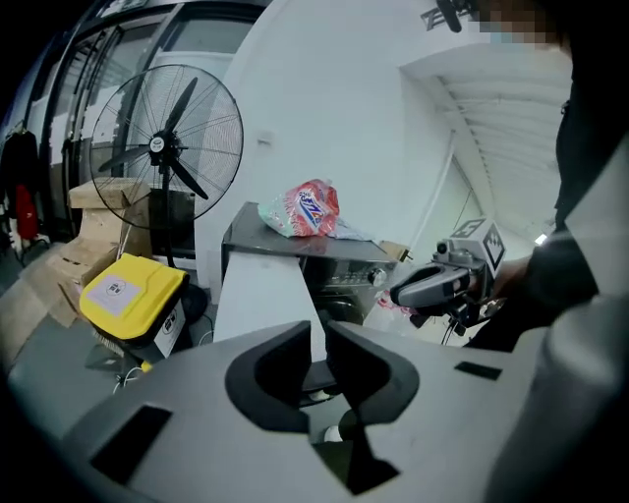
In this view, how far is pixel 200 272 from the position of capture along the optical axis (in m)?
0.999

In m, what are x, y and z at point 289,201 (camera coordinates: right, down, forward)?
(-0.087, -0.151, 0.442)

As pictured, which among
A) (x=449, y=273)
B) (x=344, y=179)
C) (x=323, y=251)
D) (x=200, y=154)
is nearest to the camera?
(x=449, y=273)

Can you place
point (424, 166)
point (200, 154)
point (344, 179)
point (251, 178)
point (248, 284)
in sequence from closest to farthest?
point (248, 284)
point (200, 154)
point (251, 178)
point (344, 179)
point (424, 166)

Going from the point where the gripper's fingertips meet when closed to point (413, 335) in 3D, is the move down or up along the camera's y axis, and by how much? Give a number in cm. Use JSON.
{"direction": "down", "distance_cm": 112.7}

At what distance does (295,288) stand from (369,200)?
119.6 cm

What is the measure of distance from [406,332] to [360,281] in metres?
1.904

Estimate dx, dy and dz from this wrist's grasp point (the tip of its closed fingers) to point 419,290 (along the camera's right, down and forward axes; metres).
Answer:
(0.118, -0.004, 0.049)

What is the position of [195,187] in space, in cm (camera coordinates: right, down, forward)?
(-59.0, -30.6, 56.2)

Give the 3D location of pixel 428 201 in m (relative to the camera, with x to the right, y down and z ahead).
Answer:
(1.400, -0.617, 1.572)

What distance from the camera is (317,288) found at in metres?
0.435

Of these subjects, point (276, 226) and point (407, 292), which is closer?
point (407, 292)

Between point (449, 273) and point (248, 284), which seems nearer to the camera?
point (449, 273)

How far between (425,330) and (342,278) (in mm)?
2349

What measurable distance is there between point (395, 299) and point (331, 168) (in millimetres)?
1067

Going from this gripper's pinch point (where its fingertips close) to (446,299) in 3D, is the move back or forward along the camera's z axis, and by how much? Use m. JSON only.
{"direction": "forward", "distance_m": 0.036}

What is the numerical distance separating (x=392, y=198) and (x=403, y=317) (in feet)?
3.844

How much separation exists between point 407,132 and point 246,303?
1738mm

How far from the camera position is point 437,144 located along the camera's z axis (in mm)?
1218

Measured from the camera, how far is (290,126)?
0.784 m

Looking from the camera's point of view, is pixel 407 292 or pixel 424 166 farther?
pixel 424 166

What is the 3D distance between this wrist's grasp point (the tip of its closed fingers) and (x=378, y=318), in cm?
112.5

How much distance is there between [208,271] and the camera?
34.19 inches

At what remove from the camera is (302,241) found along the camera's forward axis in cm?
44.4

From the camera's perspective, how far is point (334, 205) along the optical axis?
53.4cm

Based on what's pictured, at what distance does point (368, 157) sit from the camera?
41.54 inches

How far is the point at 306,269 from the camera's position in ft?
1.295
